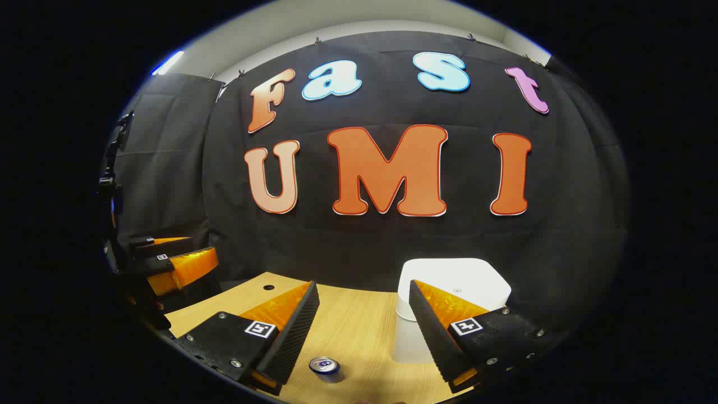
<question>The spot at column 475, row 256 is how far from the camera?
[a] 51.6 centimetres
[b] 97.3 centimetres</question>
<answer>[a]</answer>
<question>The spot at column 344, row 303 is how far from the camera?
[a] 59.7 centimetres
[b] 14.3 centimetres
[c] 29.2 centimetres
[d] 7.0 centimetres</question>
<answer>[a]</answer>
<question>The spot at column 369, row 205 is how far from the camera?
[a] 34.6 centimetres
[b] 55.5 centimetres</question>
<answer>[b]</answer>
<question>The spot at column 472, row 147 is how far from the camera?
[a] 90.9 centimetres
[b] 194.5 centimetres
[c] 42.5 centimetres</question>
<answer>[c]</answer>
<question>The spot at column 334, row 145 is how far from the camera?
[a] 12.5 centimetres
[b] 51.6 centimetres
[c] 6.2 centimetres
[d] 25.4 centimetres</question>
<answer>[b]</answer>
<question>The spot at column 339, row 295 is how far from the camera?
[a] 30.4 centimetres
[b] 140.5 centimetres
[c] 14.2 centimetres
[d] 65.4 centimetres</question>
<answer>[d]</answer>
